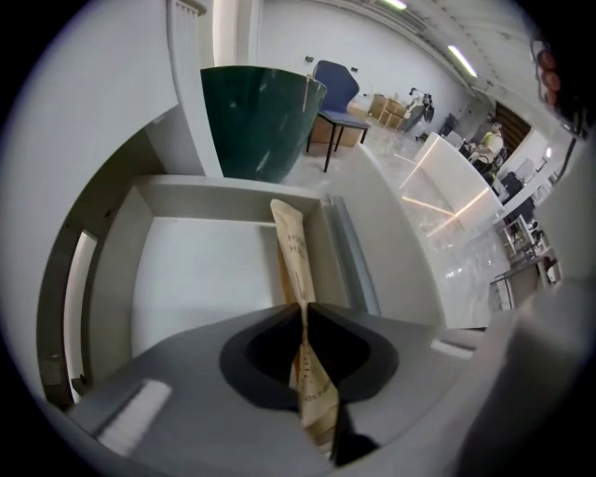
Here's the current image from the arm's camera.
Measured from the camera, the spot at 294,133 is 38.7 cm away.
A string stretched from the spot at 366,131 to the flat brown paper packet near 291,247 would measure 126.7 cm.
The spot at 384,133 and the spot at 193,232 are 345.1 cm apart.
